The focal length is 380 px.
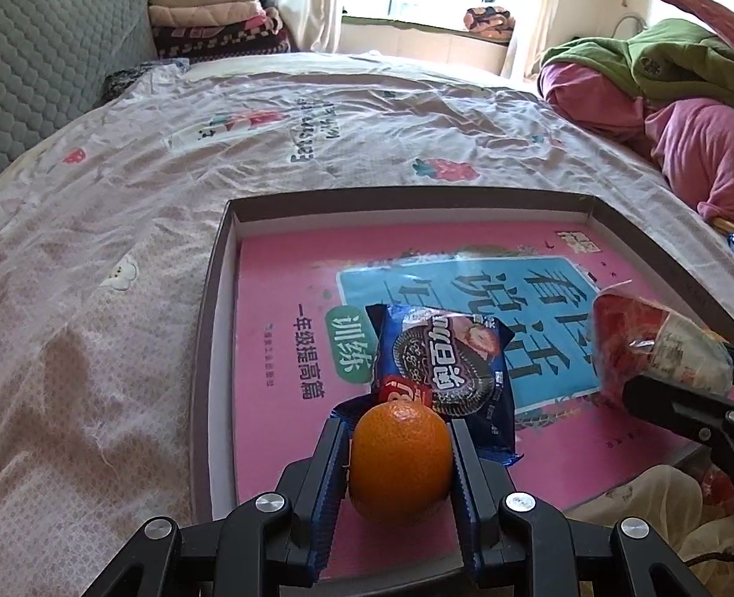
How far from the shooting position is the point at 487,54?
2388mm

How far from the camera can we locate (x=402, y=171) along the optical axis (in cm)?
35.3

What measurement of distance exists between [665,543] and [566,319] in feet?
0.541

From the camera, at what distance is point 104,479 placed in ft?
0.378

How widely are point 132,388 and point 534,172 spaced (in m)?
0.439

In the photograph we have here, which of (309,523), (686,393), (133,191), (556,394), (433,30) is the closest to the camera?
(309,523)

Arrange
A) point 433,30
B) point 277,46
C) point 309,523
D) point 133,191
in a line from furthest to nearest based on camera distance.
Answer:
1. point 433,30
2. point 277,46
3. point 133,191
4. point 309,523

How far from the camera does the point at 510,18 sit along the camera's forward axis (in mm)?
2175

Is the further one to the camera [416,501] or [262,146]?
[262,146]

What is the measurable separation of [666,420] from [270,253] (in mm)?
225

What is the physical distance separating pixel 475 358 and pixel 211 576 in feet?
0.380

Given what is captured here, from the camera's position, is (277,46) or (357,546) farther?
(277,46)

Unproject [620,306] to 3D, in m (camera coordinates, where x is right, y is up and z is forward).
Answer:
(0.107, -0.001, 0.136)

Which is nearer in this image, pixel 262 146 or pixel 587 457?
pixel 587 457

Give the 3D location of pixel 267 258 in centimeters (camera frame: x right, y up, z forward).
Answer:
(-6.1, 2.5, 22.8)

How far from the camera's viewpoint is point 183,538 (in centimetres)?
6.4

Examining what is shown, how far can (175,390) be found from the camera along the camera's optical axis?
151mm

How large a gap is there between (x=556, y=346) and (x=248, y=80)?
76.1cm

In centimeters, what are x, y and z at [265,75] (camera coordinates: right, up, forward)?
(-22.4, 47.7, 69.3)

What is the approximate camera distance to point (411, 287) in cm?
21.4

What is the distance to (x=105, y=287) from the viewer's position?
0.181m

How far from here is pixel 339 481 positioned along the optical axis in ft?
0.308

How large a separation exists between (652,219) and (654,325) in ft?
1.119
